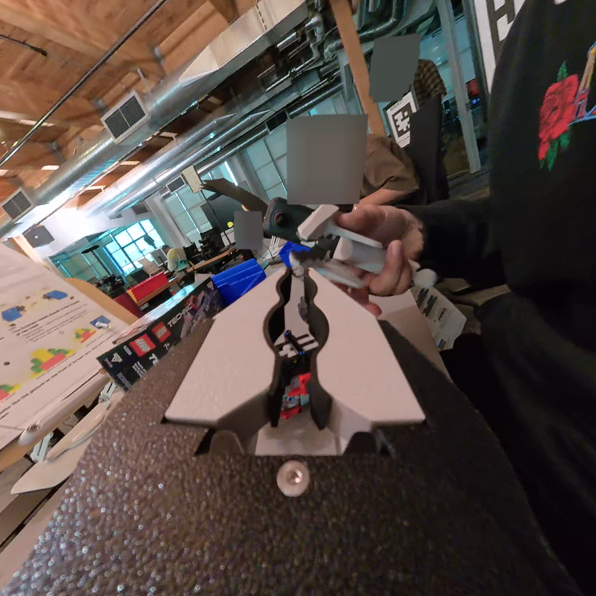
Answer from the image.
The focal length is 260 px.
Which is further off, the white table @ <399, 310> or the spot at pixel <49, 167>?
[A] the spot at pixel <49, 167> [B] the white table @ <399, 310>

A

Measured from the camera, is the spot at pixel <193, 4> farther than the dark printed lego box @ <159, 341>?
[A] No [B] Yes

B

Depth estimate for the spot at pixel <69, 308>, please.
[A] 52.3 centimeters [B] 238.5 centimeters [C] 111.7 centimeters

A

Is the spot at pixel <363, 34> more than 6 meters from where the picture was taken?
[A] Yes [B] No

B

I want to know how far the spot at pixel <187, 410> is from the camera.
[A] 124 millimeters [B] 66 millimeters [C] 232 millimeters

B

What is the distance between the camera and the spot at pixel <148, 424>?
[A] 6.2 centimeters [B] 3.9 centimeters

A

